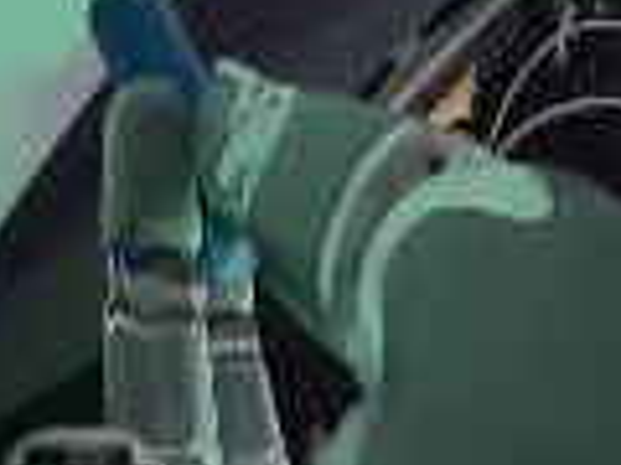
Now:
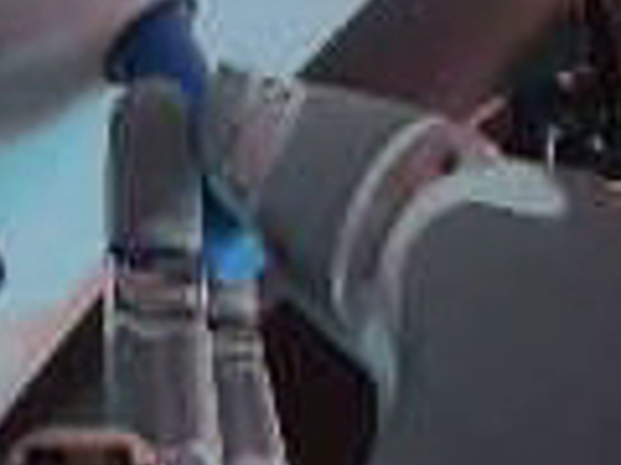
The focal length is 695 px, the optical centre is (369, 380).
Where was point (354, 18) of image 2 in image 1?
out of view
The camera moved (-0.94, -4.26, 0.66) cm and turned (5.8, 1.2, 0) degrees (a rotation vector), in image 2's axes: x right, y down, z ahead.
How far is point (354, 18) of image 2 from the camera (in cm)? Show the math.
Same point in image 1: out of view, so can't triangulate
Depth ≈ 22.4 cm
